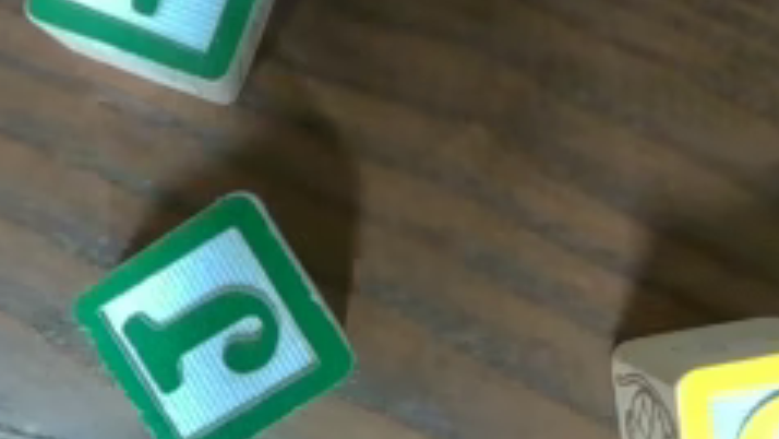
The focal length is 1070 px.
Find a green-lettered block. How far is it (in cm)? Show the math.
Pixel: (207, 319)
Edge pixels: (157, 244), (273, 423)
Apparent span = sqrt((273 - 157)**2 + (423 - 244)**2) = 213 px
True span ~ 3.0 cm
Depth = focal length * true span / apparent span = 1070 * 3.0 / 213 = 15.1 cm
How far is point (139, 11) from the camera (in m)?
0.145
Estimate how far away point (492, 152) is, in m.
0.176
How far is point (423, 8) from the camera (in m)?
0.174
